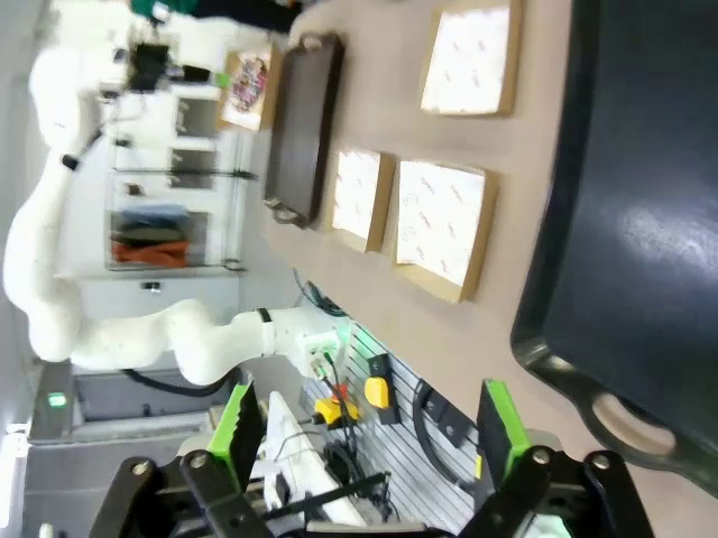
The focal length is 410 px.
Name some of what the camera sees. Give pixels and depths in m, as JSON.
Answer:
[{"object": "black tray", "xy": [640, 224], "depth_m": 0.269}]

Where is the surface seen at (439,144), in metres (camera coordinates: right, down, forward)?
(0.090, -0.163, 0.469)

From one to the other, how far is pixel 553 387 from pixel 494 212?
0.613ft

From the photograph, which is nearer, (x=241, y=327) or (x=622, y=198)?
(x=622, y=198)

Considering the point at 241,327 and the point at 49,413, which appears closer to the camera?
the point at 241,327

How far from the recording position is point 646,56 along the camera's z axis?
0.786 ft

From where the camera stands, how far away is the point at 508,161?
0.384m

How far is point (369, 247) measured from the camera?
57.5 cm

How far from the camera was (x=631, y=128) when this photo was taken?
266 mm

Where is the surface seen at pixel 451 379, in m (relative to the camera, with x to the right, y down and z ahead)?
(0.104, 0.120, 0.467)

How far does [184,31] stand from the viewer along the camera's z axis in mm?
3195

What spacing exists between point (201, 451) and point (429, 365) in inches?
16.93

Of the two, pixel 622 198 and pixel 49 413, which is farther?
pixel 49 413

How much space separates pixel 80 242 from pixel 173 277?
3.557ft

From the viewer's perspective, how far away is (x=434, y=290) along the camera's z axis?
17.94 inches

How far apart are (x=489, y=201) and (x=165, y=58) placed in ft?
1.759

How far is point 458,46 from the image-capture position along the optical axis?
42.0cm

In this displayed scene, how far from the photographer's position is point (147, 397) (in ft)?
14.001
